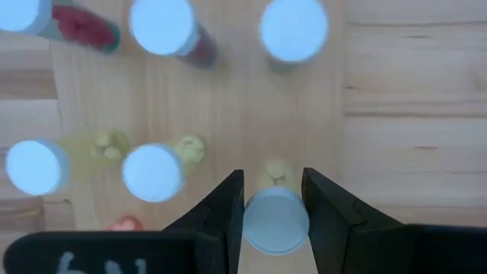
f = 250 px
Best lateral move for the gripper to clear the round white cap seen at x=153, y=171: right.
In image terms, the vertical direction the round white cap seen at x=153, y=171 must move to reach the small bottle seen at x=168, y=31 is up.
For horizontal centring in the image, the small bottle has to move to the right.
